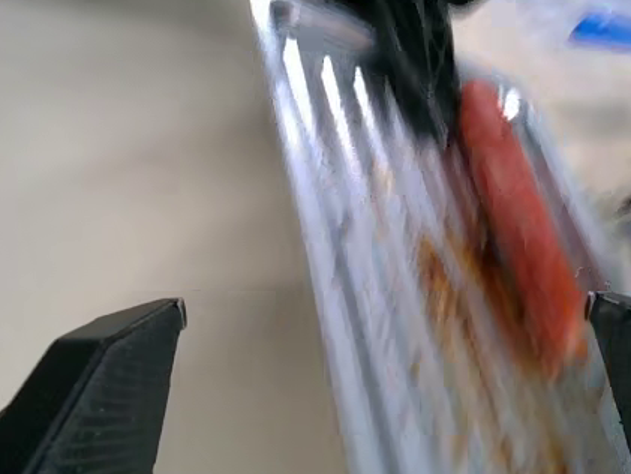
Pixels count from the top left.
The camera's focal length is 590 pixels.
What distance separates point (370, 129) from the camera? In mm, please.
about 170 millimeters
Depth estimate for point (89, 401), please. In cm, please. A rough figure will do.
about 7 centimeters
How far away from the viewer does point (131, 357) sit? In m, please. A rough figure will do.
about 0.08 meters
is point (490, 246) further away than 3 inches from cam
yes
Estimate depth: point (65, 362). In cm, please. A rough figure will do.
about 7 centimeters
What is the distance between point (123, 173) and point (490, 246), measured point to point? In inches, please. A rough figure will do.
about 5 inches
